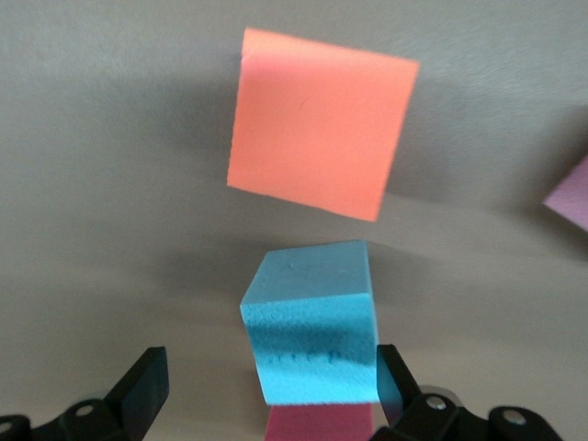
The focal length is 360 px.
Should the hand be moved left or right to match up with the orange block @ (317, 133)?
Options: right | left
=> right
Could you work out how far sideways the hand needs to shift to line up with the light blue block @ (313, 322), in cm?
=> Right 1.8cm
How far back from the lens is the orange block @ (317, 133)?
Options: 28.0cm | 8.9cm | 13.1cm | 19.1cm
=> 13.1cm
